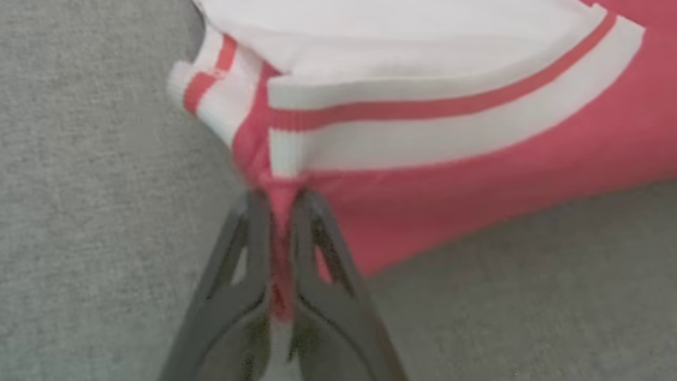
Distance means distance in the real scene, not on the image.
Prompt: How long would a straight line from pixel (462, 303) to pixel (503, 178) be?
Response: My estimate is 43 mm.

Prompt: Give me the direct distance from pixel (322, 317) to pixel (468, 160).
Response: The distance is about 68 mm.

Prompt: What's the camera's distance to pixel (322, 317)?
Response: The depth is 79 mm.

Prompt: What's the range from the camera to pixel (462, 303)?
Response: Roughly 168 mm from the viewpoint.

